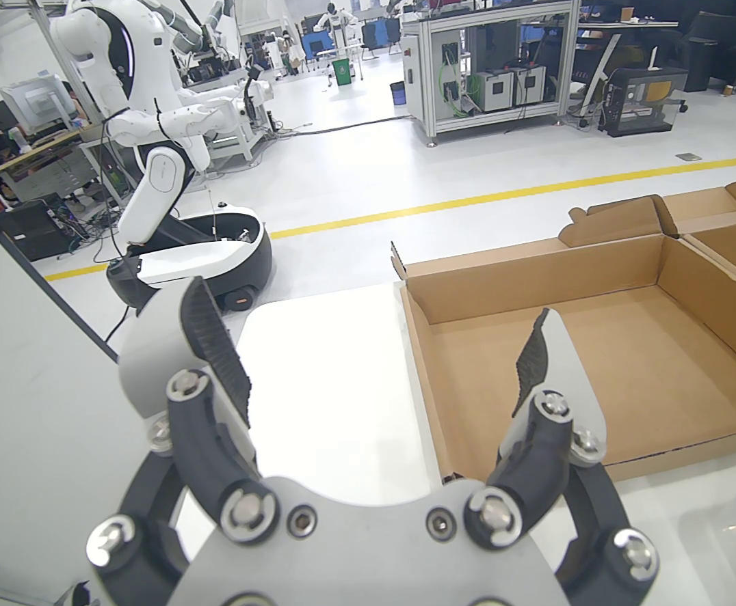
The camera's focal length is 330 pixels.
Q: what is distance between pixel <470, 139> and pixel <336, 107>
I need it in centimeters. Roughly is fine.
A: 221 cm.
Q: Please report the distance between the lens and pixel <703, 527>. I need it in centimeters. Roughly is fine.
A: 21 cm.
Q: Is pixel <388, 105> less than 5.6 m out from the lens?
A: Yes.
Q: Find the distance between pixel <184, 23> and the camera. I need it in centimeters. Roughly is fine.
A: 256 cm.
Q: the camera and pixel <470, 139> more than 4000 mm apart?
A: No.
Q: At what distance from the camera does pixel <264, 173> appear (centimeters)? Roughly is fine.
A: 294 cm.
